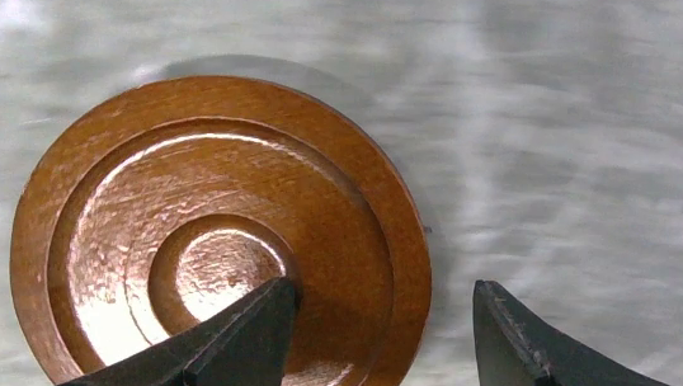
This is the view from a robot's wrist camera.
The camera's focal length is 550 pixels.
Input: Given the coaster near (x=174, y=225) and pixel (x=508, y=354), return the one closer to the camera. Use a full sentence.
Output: Of the coaster near (x=174, y=225) and pixel (x=508, y=354), the camera is closer to pixel (x=508, y=354).
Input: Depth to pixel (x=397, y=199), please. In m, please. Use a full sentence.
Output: In camera coordinates, pixel (x=397, y=199) has a depth of 0.143 m.
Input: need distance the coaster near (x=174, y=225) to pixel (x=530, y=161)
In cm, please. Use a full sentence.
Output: Measured point to point, the coaster near (x=174, y=225) and pixel (x=530, y=161) are 9.7 cm apart.
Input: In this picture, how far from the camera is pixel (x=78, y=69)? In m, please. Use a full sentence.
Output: Looking through the camera, pixel (x=78, y=69) is about 0.151 m away.
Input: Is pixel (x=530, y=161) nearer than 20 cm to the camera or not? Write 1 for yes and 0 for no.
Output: 1
